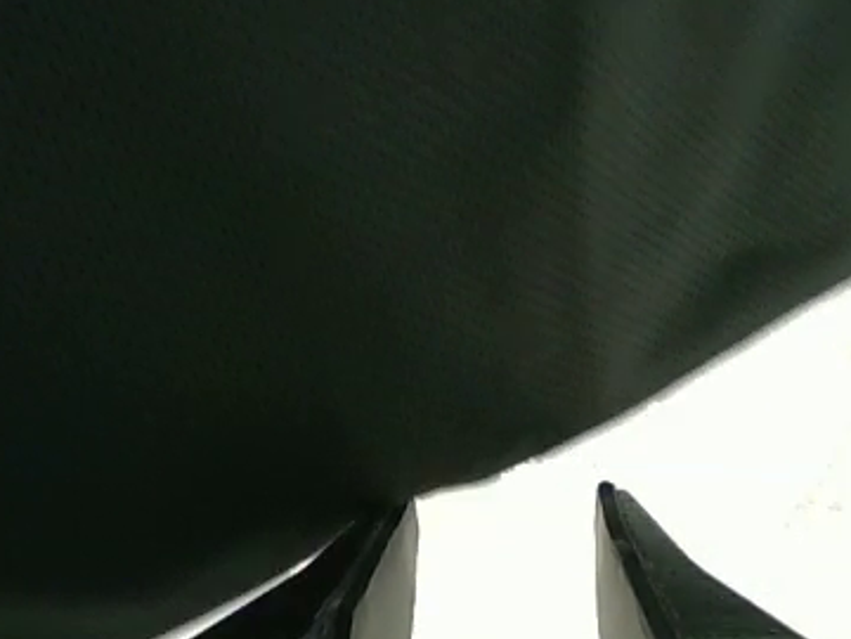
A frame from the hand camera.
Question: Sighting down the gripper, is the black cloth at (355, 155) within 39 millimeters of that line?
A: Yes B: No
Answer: B

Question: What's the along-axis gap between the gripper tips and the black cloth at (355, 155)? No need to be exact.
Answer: 9 millimeters

